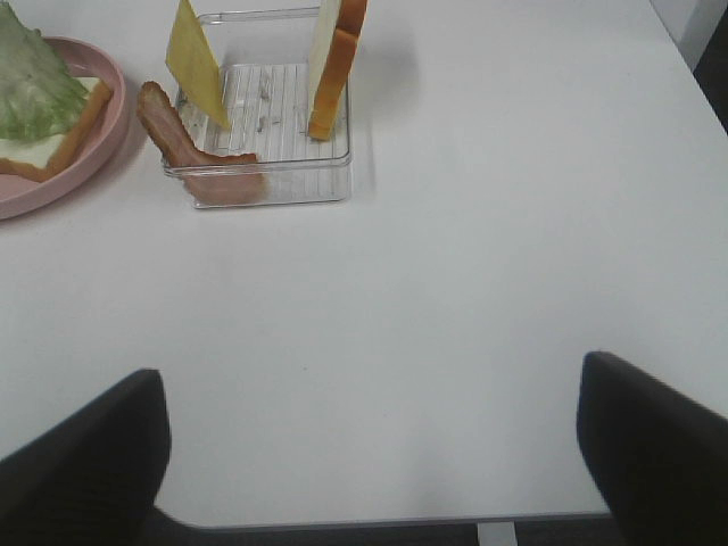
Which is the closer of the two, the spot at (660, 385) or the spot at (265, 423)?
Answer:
spot at (660, 385)
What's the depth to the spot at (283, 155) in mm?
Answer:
466
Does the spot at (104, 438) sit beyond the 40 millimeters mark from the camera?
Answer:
yes
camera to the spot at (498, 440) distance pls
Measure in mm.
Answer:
328
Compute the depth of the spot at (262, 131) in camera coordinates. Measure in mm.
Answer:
483
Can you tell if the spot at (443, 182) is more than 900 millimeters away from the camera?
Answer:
no
